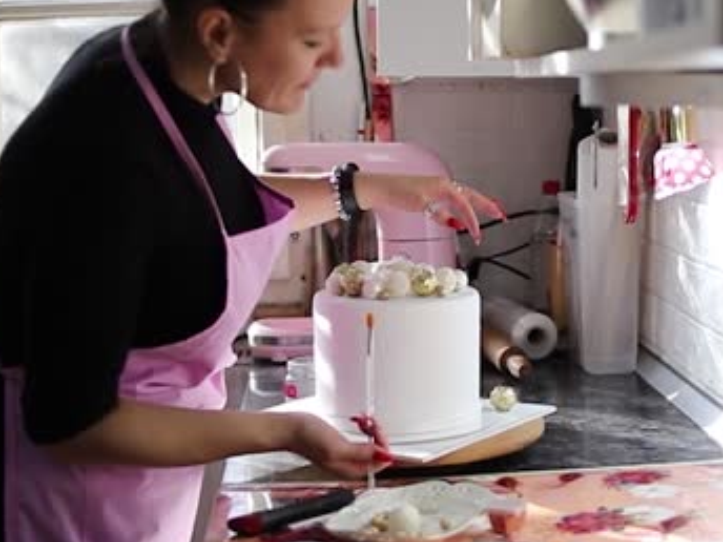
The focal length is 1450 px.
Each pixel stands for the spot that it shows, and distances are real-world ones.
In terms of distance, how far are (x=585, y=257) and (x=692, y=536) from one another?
1.05m

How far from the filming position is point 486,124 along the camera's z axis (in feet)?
9.62

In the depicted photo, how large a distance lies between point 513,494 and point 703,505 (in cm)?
22

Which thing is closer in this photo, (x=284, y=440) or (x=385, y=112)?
(x=284, y=440)

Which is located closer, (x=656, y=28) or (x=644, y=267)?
(x=656, y=28)

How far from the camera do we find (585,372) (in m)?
2.42

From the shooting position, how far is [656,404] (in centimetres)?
214

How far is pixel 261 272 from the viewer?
5.38 feet

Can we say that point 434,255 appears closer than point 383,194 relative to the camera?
No

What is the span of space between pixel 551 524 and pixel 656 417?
1.83 ft

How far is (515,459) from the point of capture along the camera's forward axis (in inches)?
72.7

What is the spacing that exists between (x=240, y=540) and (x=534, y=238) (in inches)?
56.8

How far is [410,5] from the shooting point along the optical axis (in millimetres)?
2394

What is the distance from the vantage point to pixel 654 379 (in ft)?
7.53

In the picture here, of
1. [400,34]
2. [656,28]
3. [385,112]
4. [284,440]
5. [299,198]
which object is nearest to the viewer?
[656,28]

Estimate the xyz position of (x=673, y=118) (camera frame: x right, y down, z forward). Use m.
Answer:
(0.48, -0.23, 2.18)

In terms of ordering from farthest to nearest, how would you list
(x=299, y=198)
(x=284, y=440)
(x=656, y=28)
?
(x=299, y=198) > (x=284, y=440) > (x=656, y=28)

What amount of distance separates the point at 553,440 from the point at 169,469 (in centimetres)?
59

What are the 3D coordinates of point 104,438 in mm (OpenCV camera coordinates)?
(-239, 155, 1393)

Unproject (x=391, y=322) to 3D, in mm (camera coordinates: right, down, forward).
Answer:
(38, 64, 1809)

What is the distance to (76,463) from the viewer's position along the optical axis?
144cm

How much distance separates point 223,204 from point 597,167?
99 centimetres

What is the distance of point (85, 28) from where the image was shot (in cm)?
309
